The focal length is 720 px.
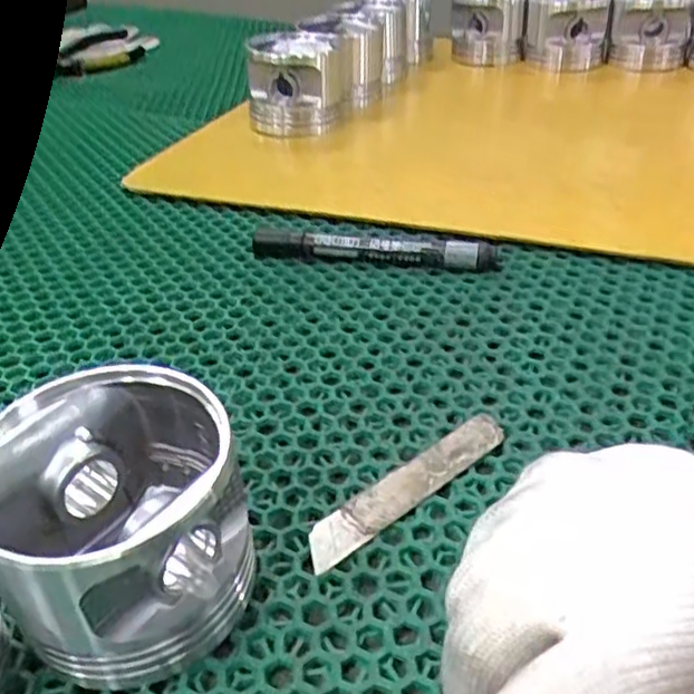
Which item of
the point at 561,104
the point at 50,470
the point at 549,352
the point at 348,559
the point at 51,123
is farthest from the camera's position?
the point at 561,104

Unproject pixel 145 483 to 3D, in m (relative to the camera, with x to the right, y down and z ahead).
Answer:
(-0.075, 0.051, 0.266)

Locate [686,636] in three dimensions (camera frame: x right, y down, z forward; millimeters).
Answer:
(65, 56, 138)

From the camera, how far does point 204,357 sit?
0.36 metres

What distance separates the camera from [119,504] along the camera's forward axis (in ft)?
0.85

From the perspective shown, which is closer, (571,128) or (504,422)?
(504,422)

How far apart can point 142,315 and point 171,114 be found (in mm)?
336

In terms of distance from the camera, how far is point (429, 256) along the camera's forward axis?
1.340 feet

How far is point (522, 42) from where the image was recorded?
0.73m

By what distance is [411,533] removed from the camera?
0.889 feet

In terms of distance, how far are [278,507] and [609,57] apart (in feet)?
2.13

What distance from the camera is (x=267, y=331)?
0.37m

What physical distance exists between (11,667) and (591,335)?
0.940 ft

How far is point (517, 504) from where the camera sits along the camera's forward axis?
19.0 cm

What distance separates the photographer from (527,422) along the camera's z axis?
31.5 centimetres

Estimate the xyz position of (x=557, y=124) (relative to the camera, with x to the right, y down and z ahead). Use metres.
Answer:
(0.223, -0.236, 0.762)

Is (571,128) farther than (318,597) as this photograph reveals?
Yes

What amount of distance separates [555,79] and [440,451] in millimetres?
537

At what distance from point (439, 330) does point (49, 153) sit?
383 millimetres

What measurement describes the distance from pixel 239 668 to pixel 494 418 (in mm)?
149

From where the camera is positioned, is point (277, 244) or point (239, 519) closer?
point (239, 519)

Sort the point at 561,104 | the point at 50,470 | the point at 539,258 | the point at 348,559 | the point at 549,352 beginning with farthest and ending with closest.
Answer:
1. the point at 561,104
2. the point at 539,258
3. the point at 549,352
4. the point at 348,559
5. the point at 50,470

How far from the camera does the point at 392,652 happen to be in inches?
9.15
